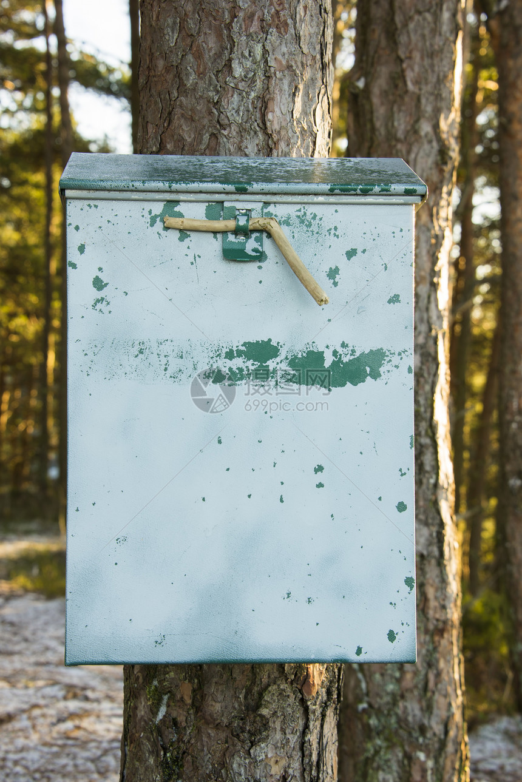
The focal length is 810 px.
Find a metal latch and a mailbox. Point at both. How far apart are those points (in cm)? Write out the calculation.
Metal latch: pixel (243, 232), depth ≈ 61.5 cm
Mailbox: pixel (240, 408), depth ≈ 62.1 cm
Gap in the image plane ≈ 13.4 cm
Depth gap = 62.1 - 61.5 = 0.6 cm
Total distance = √(gap in the image plane² + depth gap²) = √(13.4² + 0.6²) = 13.4 cm
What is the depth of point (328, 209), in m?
0.623
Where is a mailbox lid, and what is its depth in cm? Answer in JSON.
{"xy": [241, 175], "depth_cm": 62.4}
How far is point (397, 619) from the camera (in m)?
0.628
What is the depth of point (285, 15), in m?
0.717
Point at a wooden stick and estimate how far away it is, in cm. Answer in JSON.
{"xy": [257, 227], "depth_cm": 61.5}
